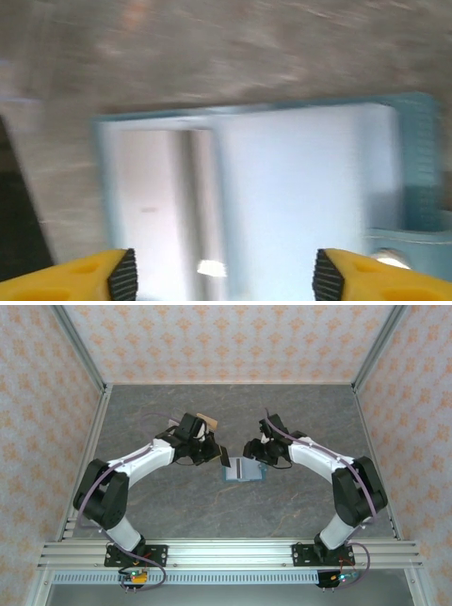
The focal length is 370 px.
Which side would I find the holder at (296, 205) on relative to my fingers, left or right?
Right

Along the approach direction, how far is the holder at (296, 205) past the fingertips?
~1.9 in

